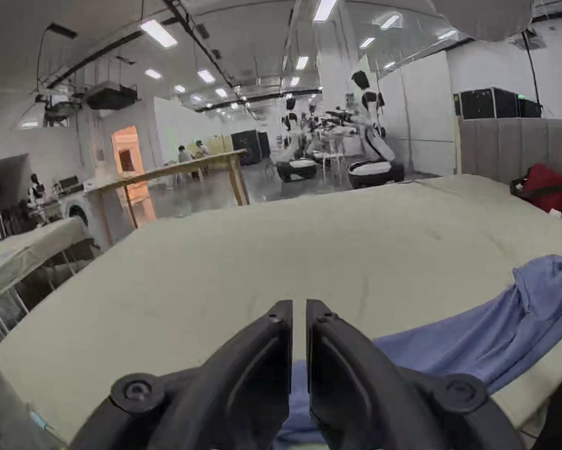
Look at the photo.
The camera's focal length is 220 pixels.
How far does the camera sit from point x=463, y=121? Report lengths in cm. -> 91.8 cm
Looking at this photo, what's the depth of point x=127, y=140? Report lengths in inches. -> 228.5 in
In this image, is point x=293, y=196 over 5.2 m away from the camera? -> no
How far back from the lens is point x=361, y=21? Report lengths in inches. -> 194.9 in
